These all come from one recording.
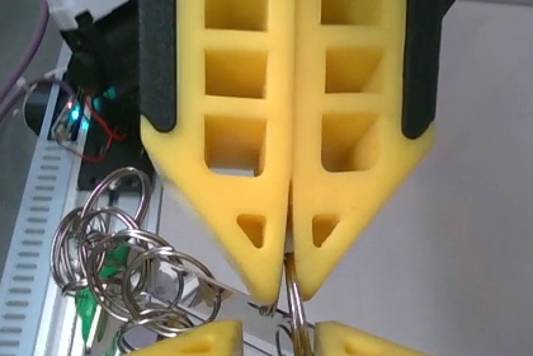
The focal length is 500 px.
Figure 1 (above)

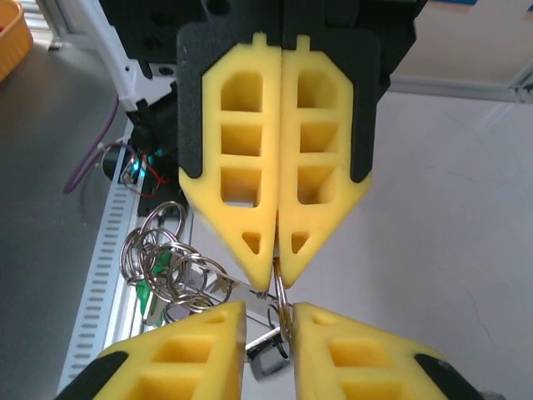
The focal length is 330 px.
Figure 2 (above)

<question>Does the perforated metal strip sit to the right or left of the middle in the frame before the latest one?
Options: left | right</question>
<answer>left</answer>
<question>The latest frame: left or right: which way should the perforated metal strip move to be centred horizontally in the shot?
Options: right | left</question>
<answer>right</answer>
